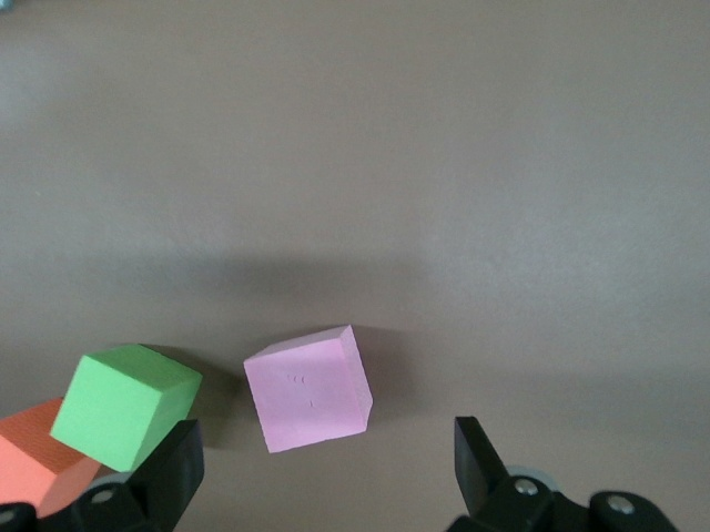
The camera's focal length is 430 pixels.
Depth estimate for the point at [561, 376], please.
Maybe 30.0 centimeters.

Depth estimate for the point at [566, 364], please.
Maybe 30.0 centimeters.

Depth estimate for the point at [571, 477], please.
Maybe 30.0 centimeters.

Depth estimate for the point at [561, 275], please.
Maybe 30.0 centimeters.

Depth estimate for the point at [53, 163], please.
Maybe 34.3 centimeters.

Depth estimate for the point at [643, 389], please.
Maybe 29.4 centimeters.

